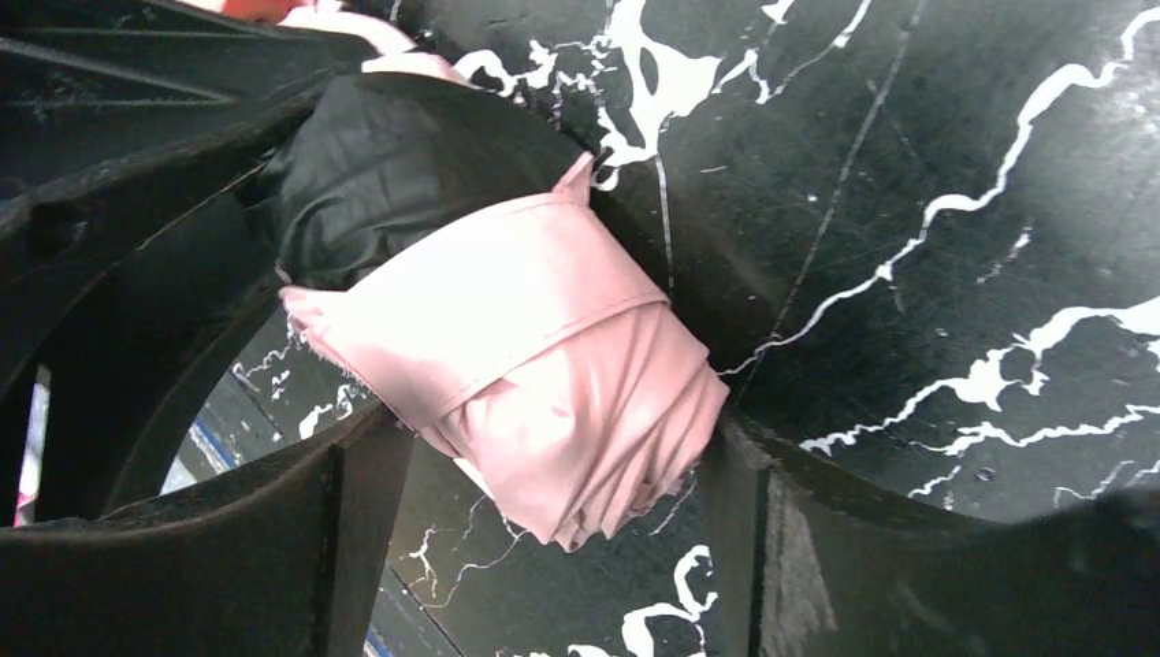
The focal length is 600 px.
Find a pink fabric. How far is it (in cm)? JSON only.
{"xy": [513, 336], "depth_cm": 10.8}
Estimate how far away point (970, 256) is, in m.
0.11
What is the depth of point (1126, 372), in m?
0.10
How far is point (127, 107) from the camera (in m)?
0.11
